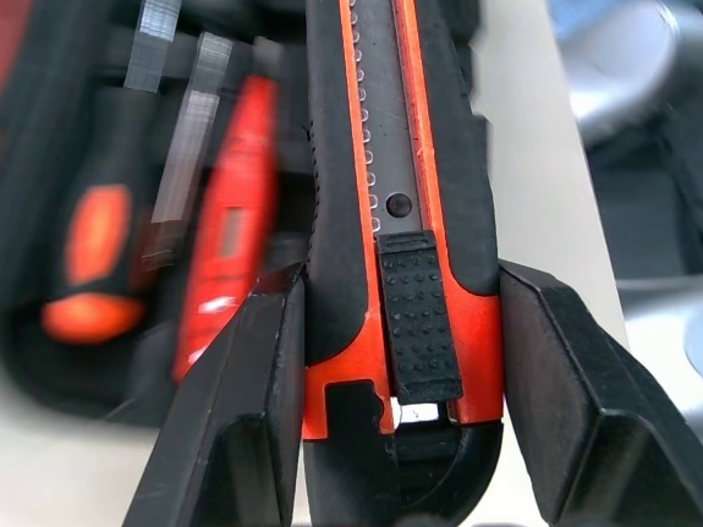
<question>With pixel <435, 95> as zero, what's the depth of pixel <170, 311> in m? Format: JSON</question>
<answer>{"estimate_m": 0.028}</answer>
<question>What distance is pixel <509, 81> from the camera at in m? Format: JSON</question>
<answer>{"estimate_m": 0.188}</answer>
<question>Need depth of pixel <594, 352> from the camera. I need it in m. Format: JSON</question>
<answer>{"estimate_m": 0.066}</answer>
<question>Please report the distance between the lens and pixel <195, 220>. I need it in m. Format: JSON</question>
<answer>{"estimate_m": 0.151}</answer>
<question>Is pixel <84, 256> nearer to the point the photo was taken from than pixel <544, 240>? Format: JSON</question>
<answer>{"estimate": true}</answer>
